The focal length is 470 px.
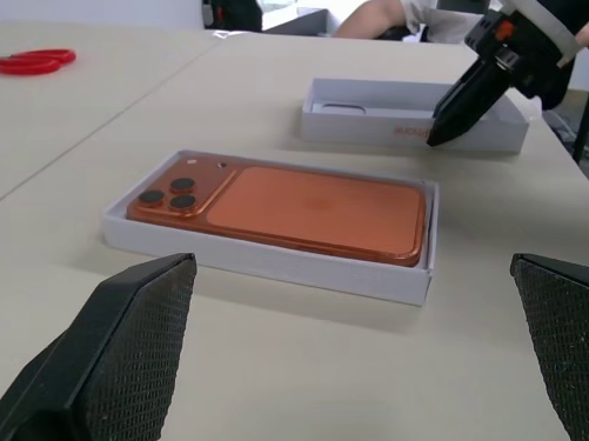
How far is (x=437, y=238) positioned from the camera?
26.0cm

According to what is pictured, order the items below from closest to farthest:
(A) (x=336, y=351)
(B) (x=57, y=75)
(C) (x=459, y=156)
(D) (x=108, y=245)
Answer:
(A) (x=336, y=351) → (D) (x=108, y=245) → (C) (x=459, y=156) → (B) (x=57, y=75)

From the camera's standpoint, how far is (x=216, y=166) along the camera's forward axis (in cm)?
29.1

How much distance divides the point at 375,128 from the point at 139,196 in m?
0.20

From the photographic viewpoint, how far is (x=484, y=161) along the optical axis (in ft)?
1.13

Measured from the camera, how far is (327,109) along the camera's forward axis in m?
0.43

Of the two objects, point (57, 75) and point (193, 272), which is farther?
point (57, 75)

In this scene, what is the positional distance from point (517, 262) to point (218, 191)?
190 mm

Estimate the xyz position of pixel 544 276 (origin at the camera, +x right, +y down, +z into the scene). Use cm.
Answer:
(4.7, 1.1, 8.5)

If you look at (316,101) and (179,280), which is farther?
(316,101)

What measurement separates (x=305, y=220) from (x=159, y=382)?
162mm

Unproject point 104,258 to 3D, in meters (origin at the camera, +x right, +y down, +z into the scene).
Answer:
(-0.100, 0.020, 0.246)

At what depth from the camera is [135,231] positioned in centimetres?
24.1

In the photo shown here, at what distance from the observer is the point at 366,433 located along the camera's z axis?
0.16m

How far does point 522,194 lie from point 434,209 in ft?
0.32

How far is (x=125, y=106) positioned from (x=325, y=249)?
300mm

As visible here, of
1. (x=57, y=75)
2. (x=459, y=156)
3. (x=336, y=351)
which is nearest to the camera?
(x=336, y=351)

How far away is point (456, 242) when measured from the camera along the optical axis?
25.5 centimetres

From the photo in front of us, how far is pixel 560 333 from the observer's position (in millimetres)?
81

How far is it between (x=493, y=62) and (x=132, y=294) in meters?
0.31

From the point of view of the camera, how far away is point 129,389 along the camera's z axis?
6.9 centimetres

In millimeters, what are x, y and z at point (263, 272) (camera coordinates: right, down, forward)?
(-15, 26, 229)

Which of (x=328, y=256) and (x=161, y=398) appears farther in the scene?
(x=328, y=256)
